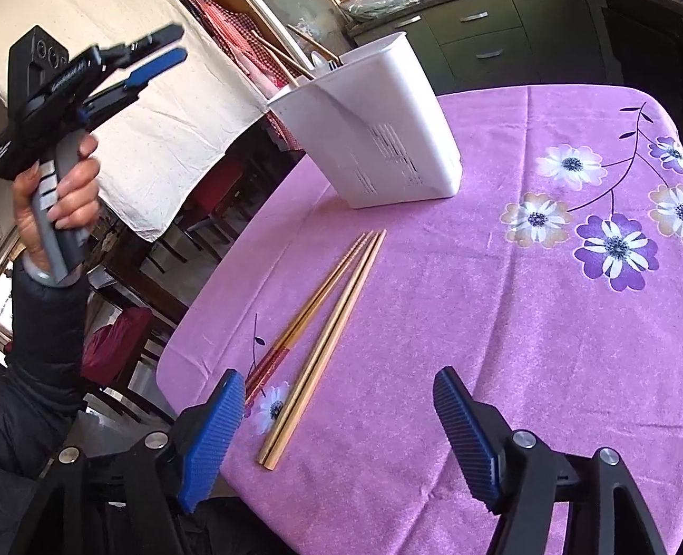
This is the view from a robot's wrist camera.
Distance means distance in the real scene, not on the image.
spatial distance point (152, 120) to point (208, 90)	33 cm
excess range of point (208, 90) relative to point (310, 295)	77 cm
point (419, 179) distance from viewpoint	30 cm
point (445, 301) vs point (498, 99) closest	Point (445, 301)
point (152, 120) observed depth	88 cm
